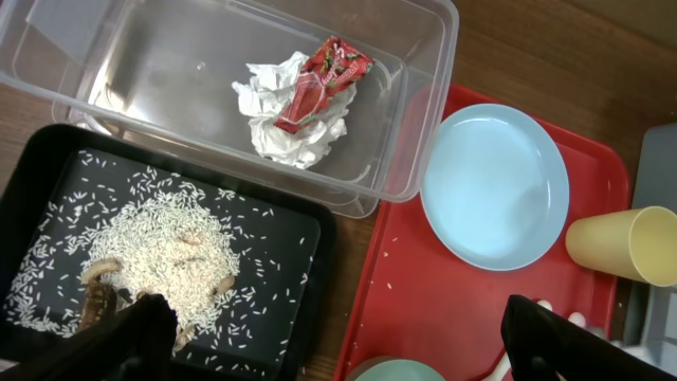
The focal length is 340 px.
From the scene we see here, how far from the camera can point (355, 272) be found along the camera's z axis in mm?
353

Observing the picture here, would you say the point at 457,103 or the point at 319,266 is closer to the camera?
the point at 319,266

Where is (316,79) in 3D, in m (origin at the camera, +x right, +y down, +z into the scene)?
(-0.022, -0.107, 0.330)

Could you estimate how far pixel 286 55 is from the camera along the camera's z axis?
14.31 inches

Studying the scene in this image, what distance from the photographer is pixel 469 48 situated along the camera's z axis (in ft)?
1.366

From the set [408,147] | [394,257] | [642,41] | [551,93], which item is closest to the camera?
[408,147]

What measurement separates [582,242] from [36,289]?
54.1 centimetres

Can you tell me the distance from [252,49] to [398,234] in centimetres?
24.8

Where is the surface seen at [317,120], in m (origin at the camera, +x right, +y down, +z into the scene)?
(-0.020, -0.066, 0.317)

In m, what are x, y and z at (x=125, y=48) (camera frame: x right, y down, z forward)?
(-0.211, -0.141, 0.334)

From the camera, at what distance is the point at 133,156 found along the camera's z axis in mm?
314

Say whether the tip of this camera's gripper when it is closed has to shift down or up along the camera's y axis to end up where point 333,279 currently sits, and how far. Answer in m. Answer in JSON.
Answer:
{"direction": "down", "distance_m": 0.056}

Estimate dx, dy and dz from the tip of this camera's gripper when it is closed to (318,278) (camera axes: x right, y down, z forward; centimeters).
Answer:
(-1.9, 5.0, 23.3)

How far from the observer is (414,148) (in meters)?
0.292

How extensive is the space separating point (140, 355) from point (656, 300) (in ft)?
1.654

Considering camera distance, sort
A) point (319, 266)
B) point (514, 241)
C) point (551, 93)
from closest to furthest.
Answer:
point (319, 266) → point (514, 241) → point (551, 93)

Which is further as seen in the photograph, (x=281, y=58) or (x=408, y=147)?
(x=281, y=58)

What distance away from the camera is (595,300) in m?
0.402

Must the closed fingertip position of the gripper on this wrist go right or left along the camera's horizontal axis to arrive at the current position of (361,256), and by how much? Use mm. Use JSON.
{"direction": "right", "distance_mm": 23}

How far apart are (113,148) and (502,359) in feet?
1.463

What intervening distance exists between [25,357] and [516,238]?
19.05 inches

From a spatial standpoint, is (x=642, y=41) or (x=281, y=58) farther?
(x=642, y=41)

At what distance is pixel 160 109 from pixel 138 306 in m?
0.301

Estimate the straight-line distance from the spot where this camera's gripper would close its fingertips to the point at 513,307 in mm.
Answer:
47

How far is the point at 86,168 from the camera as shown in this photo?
1.027 feet

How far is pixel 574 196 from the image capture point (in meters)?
0.417

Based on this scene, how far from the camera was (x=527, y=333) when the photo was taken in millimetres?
83
